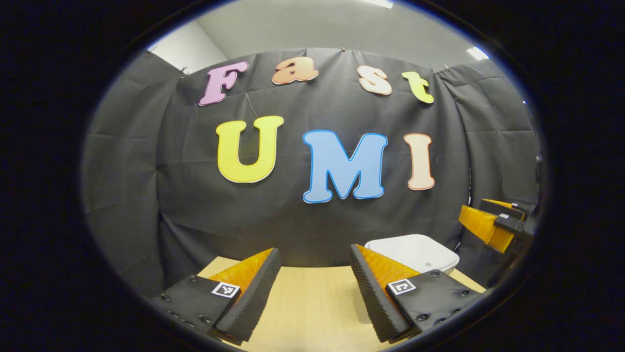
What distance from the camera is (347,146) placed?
62.4cm

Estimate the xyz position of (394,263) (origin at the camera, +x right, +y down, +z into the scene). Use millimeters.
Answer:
(65, 73, 93)

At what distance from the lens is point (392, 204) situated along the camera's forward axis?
0.628m

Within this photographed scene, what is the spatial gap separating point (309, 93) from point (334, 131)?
25.4 centimetres

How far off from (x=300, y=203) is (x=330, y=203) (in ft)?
0.399

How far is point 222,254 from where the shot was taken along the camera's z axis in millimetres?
618

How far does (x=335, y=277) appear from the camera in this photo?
22.01 inches

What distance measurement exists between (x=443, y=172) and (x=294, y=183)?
2.550ft

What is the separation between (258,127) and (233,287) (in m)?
0.678

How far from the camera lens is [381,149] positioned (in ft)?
2.060

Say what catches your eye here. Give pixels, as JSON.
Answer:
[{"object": "bin", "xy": [414, 253]}, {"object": "wooden desktop", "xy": [312, 303]}]

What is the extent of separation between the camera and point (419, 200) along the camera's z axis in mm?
633

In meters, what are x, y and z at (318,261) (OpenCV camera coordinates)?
(0.030, 0.412, 0.621)

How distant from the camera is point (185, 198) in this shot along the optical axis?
597 millimetres

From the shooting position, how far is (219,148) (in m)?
0.611
